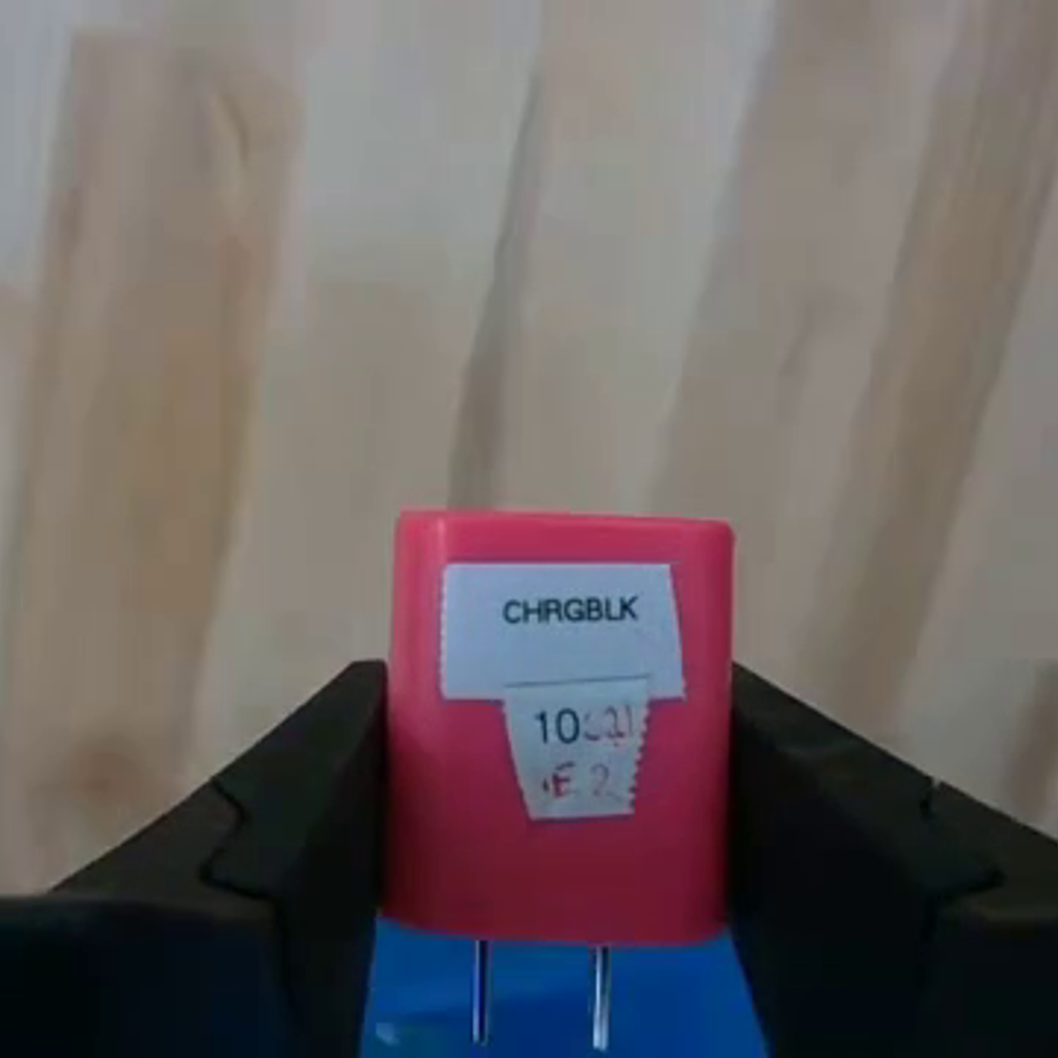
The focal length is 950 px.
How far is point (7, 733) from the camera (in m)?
0.210
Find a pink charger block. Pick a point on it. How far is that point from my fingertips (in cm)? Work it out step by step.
Where the fingertips would meet: pixel (543, 704), depth ≈ 11.0 cm
Pink charger block: pixel (536, 615), depth ≈ 8.9 cm
Ahead = object depth - fingertip depth = 8.9 - 11.0 = -2.1 cm
Right of the fingertips ≈ -0.3 cm
Down from the fingertips ≈ -1.2 cm
Straight-line distance = √(ahead² + right² + down²) = √((-2.1)² + (-0.3)² + (-1.2)²) = 2.4 cm
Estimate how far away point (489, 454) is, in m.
0.218
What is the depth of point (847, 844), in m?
0.070
